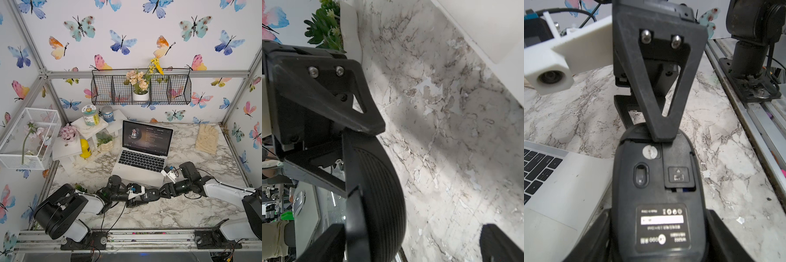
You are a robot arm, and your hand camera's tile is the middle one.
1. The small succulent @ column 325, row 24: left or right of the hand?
left
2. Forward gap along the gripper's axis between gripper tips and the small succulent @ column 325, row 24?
approximately 33.0 centimetres
